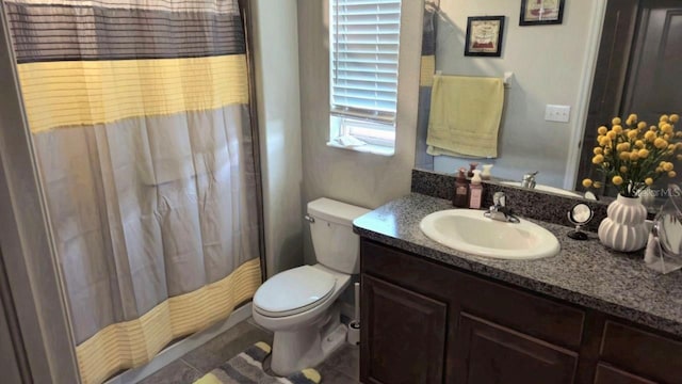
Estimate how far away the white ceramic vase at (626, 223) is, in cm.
150.8
